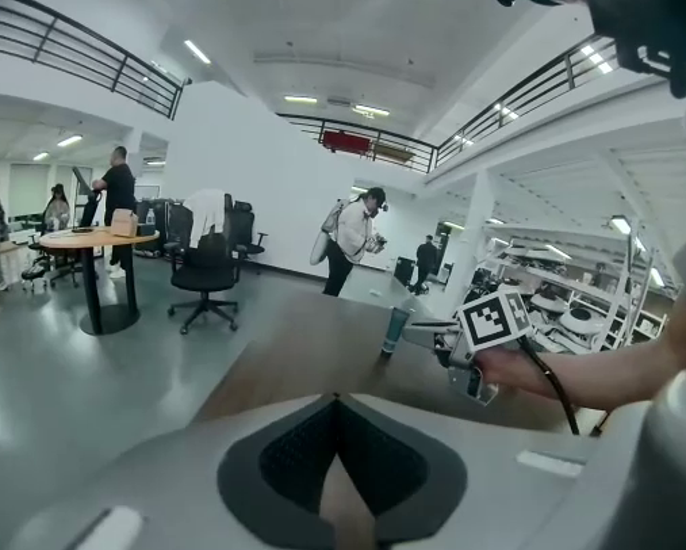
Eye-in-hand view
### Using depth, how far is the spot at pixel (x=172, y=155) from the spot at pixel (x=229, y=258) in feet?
11.0 feet

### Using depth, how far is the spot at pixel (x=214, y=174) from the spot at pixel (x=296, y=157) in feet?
5.0 feet

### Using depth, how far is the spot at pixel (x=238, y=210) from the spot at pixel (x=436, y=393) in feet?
11.8 feet

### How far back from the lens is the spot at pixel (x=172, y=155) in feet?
9.8 feet

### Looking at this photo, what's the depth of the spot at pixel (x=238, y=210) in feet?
10.1 feet

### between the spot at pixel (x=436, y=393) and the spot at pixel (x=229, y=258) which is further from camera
the spot at pixel (x=229, y=258)

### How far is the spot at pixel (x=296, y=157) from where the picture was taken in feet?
10.6 feet

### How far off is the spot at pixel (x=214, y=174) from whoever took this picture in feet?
10.3 feet

